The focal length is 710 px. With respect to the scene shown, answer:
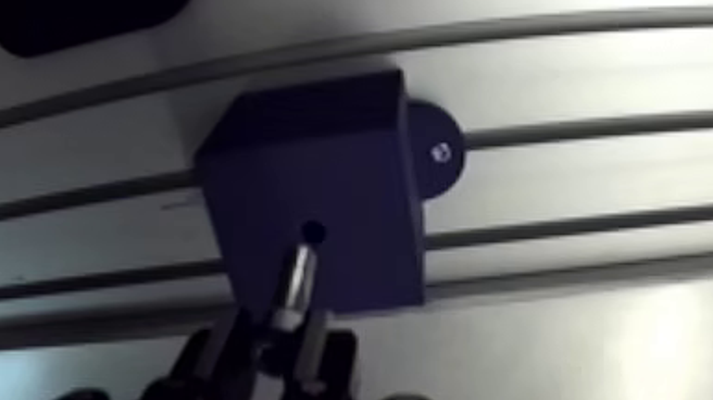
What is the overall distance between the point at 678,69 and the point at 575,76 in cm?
4.9

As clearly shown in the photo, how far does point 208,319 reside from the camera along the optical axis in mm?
363

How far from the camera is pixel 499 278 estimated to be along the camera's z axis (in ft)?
1.145

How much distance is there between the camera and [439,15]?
11.46 inches

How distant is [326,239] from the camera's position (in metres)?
0.263

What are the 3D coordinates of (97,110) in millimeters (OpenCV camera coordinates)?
(-123, -44, 322)

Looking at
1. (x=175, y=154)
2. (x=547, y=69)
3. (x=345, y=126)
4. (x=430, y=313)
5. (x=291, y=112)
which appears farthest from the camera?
(x=430, y=313)

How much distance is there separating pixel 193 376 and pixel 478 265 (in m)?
0.228

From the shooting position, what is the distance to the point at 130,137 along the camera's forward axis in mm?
327

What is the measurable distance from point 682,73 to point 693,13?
1.10 inches

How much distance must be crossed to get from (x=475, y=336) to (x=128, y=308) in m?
0.188

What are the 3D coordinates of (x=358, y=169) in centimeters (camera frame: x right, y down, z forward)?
(0.1, -1.1, 25.0)

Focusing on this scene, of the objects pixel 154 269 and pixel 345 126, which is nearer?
pixel 345 126

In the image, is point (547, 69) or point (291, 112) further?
point (547, 69)

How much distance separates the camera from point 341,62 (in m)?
0.304

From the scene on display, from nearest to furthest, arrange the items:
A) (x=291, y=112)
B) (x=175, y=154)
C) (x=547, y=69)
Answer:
(x=291, y=112), (x=547, y=69), (x=175, y=154)

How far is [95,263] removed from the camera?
0.361 metres

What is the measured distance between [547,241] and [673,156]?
7.5 cm

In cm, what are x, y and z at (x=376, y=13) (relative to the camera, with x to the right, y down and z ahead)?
(0.8, -7.9, 29.4)

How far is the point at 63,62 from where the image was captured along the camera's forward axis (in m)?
0.311

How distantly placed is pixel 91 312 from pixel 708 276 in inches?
13.11

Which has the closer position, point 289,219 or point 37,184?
point 289,219

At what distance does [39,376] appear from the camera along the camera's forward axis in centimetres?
38.5
